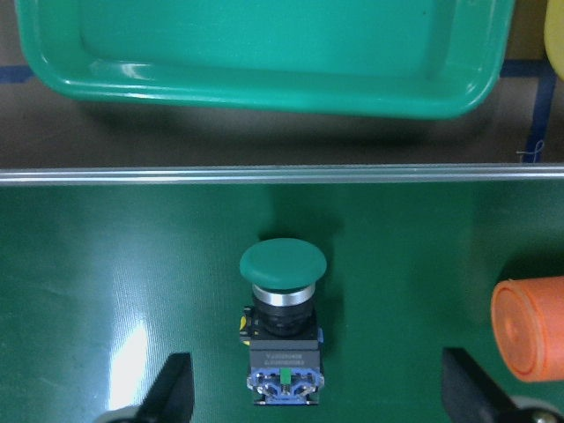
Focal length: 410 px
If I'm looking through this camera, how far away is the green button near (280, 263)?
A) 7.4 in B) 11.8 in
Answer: A) 7.4 in
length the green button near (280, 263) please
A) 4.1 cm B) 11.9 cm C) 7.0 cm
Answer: A) 4.1 cm
